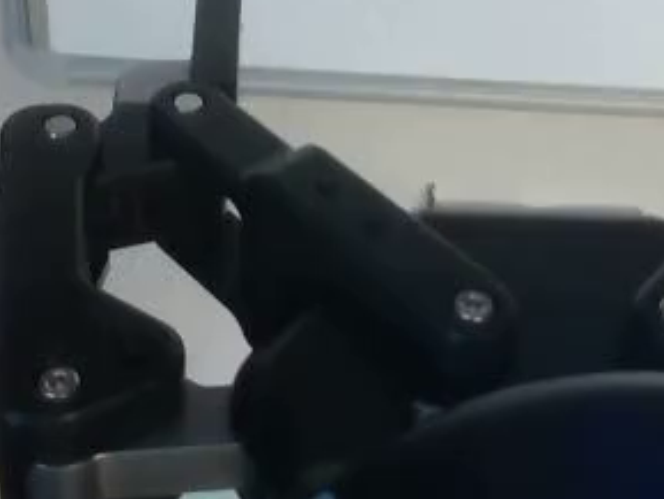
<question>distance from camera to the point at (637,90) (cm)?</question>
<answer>about 66.7 cm</answer>
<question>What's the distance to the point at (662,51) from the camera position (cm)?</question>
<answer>about 65.0 cm</answer>
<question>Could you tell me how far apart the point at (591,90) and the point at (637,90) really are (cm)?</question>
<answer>about 2.2 cm</answer>
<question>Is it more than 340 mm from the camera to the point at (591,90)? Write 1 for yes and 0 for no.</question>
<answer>1</answer>
